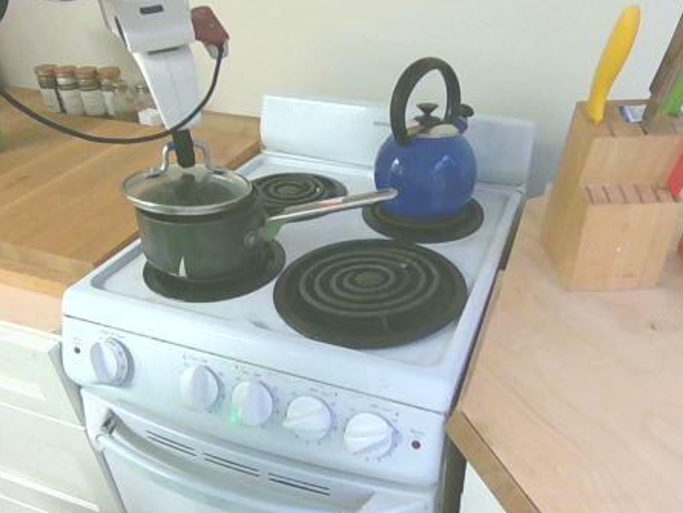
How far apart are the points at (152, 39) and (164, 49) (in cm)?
1.9
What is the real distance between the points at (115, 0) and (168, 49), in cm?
6.5
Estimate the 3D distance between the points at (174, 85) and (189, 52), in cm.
3.4
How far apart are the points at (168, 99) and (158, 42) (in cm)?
5.2
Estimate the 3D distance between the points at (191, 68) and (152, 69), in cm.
3.5
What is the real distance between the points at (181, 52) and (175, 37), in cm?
1.6
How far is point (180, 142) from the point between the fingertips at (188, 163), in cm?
4.0
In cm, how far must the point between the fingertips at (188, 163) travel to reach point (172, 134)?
5.4
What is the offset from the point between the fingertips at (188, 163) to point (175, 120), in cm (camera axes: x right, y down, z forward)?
3.1, -1.5, -14.5
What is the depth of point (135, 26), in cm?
54.6
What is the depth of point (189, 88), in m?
0.580
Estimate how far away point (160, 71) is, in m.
0.563
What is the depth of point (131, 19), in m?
0.551
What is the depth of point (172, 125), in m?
0.595
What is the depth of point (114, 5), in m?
0.559
